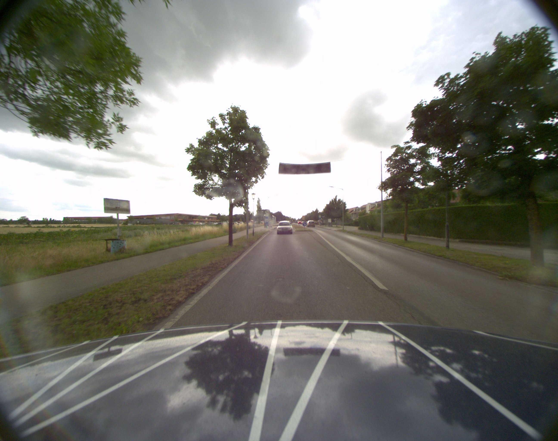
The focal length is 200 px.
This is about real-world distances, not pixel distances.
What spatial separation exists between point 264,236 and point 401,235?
13.0 meters

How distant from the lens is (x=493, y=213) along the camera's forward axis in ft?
35.8

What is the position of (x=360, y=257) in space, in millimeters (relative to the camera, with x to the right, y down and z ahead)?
(3453, 1491, 8472)

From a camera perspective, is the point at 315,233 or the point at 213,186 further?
the point at 315,233

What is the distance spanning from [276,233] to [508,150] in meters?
19.6

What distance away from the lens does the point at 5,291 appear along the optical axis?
5.12m

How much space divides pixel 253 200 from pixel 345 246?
10264 mm

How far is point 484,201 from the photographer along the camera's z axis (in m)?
6.76

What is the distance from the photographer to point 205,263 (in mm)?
7697

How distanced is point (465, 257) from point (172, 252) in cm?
1418

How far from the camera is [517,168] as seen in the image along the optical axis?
512cm

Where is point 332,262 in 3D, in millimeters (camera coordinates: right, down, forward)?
(1983, 1508, 7488)

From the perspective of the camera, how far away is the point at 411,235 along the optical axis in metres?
16.7

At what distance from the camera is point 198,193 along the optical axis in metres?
10.9

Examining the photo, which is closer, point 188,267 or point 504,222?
point 188,267

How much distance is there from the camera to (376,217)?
73.7ft

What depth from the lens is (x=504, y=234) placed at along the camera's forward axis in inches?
420

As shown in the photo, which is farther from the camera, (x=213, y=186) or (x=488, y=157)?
(x=213, y=186)

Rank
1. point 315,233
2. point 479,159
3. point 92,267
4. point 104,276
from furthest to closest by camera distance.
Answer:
1. point 315,233
2. point 92,267
3. point 104,276
4. point 479,159

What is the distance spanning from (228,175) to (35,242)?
2330 centimetres

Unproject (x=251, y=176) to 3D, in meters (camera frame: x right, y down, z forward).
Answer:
(-1.47, -2.39, 10.24)

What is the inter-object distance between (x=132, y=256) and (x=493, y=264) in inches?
570

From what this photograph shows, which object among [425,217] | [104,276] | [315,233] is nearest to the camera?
[104,276]
